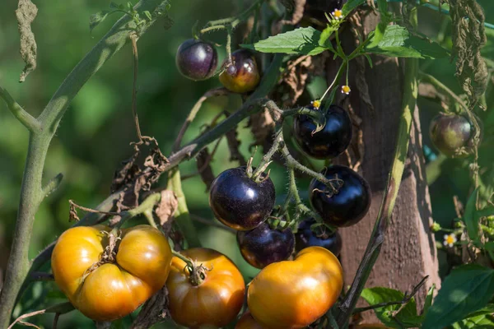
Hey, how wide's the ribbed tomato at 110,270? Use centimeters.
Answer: about 8.2 cm
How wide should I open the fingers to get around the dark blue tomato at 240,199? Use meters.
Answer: about 0.043 m
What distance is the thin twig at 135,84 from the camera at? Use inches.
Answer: about 24.8 in
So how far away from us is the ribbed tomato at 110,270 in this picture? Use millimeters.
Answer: about 611 mm
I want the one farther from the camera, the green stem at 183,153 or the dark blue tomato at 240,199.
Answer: the green stem
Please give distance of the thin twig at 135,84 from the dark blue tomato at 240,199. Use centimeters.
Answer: about 11.9 cm
